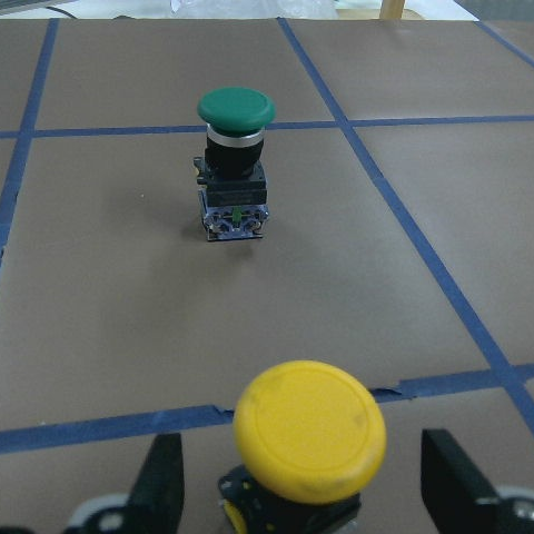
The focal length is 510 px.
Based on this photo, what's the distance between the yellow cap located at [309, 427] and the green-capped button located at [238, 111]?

~0.168 meters

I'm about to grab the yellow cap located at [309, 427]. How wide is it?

~0.038 meters

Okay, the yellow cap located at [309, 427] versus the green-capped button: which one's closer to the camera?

The yellow cap

